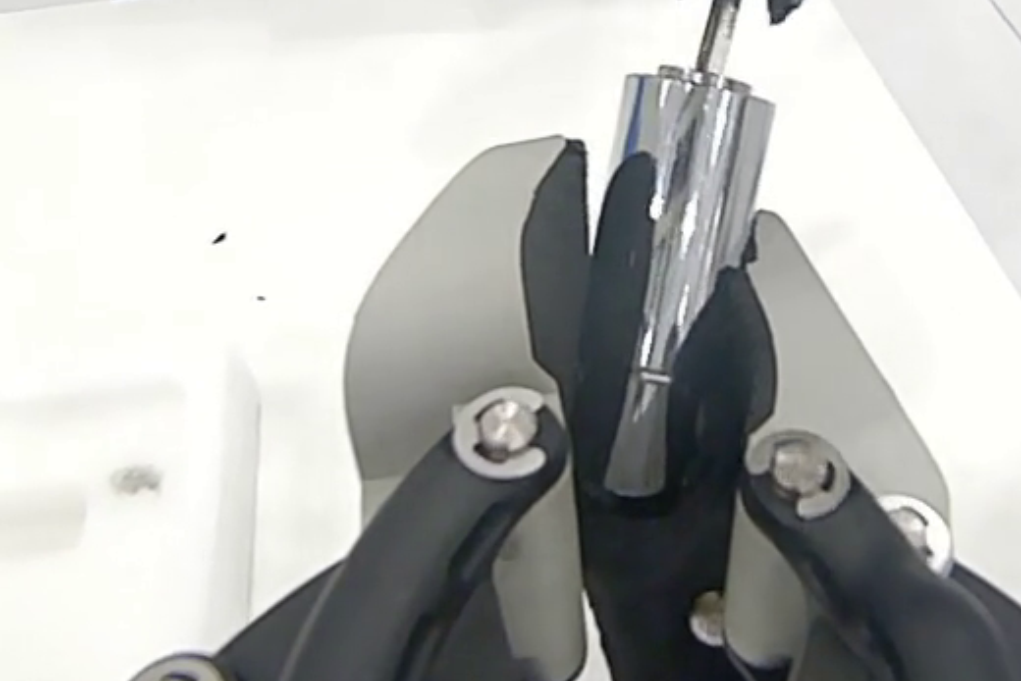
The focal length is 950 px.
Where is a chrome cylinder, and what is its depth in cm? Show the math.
Location: (701, 126)
Edges: (633, 495), (703, 73)
Span in pixels = √((703 - 633)² + (495 - 73)²) = 428 px
Physical span ≈ 5.2 cm
Depth = focal length · physical span / span in pixels = 950 · 5.2 / 428 = 11.5 cm
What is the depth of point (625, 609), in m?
0.115
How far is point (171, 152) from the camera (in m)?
0.466
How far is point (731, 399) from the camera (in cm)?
10.8
